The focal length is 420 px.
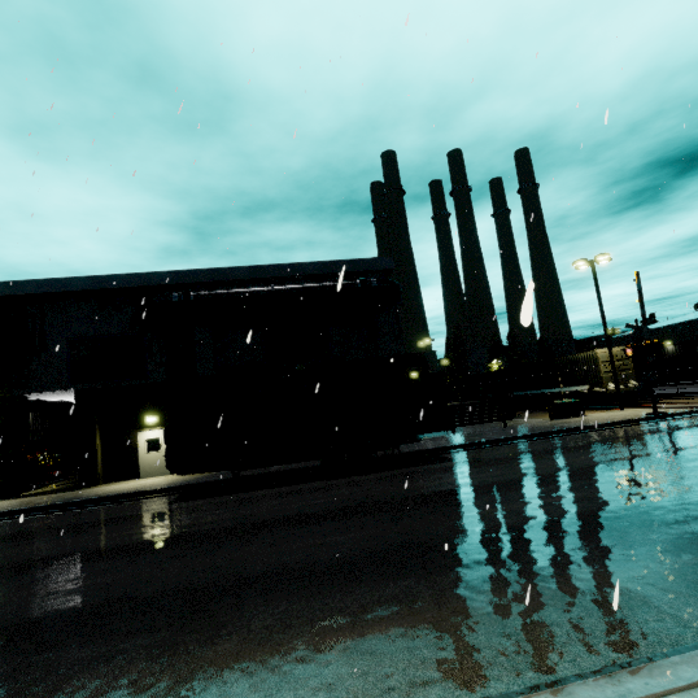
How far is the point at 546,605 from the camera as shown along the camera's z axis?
5.09 meters

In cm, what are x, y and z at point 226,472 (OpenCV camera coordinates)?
(-580, 591, 1959)

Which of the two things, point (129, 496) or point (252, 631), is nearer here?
point (252, 631)

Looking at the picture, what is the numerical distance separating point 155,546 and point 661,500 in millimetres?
11185

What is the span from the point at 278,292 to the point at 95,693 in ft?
62.3

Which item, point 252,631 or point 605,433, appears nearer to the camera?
point 252,631

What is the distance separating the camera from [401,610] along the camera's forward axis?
5402 millimetres

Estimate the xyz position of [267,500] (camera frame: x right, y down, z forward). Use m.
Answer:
(-2.64, 4.95, 13.47)

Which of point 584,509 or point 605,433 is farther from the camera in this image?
point 605,433

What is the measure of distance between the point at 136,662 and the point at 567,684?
474cm

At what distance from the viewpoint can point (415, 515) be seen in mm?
9626

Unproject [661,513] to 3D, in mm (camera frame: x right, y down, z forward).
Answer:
(5888, 3117, 7791)

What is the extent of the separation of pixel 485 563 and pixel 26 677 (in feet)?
20.4

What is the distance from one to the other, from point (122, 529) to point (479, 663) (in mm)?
11115

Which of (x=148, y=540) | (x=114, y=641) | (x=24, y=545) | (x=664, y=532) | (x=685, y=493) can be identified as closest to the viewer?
(x=114, y=641)

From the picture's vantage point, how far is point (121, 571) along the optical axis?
830 cm

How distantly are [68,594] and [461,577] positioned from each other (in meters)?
6.88

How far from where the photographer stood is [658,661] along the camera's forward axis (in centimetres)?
347

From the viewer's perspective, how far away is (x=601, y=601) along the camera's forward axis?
502 centimetres

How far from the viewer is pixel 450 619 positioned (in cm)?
504

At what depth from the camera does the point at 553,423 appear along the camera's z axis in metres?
23.4

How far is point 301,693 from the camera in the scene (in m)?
4.05

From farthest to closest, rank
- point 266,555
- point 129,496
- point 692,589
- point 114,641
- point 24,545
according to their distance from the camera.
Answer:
point 129,496
point 24,545
point 266,555
point 114,641
point 692,589
